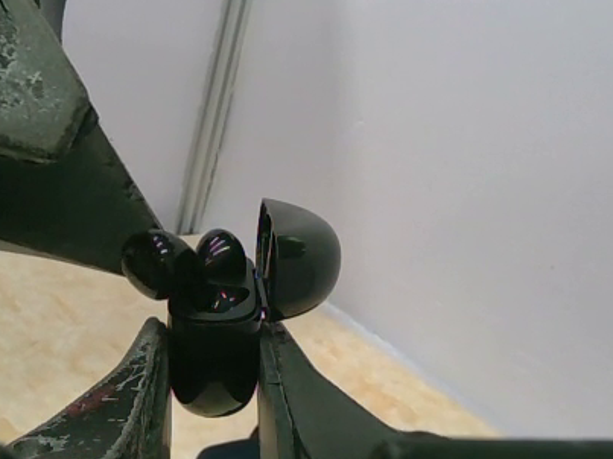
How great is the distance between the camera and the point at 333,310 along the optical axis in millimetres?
832

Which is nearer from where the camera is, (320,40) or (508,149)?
(508,149)

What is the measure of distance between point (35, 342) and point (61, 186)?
48.5 cm

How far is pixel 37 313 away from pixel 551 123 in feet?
1.866

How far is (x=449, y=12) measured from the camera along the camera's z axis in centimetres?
69.6

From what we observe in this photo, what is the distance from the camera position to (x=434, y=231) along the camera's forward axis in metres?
0.728

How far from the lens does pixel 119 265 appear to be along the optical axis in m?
0.136

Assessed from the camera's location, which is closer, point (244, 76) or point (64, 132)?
point (64, 132)

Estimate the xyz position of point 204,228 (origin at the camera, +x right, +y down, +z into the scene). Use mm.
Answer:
(-176, -1, 1016)

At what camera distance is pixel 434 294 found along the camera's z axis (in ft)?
2.404

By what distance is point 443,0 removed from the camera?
2.294ft

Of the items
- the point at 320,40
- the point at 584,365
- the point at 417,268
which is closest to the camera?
the point at 584,365

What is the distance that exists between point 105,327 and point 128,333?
1.01 inches

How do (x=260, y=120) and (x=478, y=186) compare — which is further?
(x=260, y=120)

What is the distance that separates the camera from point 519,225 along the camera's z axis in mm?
659

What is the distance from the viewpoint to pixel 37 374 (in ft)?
1.700

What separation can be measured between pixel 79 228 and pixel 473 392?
645 millimetres

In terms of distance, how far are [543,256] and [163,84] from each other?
571 mm

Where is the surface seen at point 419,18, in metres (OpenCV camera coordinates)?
(0.130, -0.246, 0.721)

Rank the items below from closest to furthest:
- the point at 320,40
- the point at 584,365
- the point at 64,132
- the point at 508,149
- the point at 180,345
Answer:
the point at 64,132
the point at 180,345
the point at 584,365
the point at 508,149
the point at 320,40

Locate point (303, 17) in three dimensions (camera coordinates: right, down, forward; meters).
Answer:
(-0.006, -0.294, 0.839)

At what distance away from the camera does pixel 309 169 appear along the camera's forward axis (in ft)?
2.797

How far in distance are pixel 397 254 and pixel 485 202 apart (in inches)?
5.20
